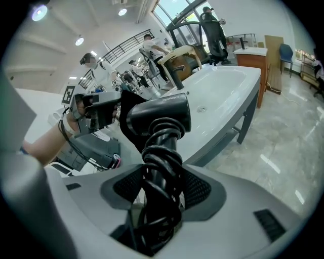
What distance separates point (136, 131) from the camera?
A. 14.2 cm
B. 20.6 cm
A

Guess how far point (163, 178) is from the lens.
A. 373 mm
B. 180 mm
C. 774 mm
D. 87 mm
D

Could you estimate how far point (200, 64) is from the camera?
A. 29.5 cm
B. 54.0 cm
B

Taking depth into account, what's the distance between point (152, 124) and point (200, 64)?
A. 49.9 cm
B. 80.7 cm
B

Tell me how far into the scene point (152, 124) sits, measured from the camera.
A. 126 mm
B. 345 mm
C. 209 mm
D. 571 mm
A

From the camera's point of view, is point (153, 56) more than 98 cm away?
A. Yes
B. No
A

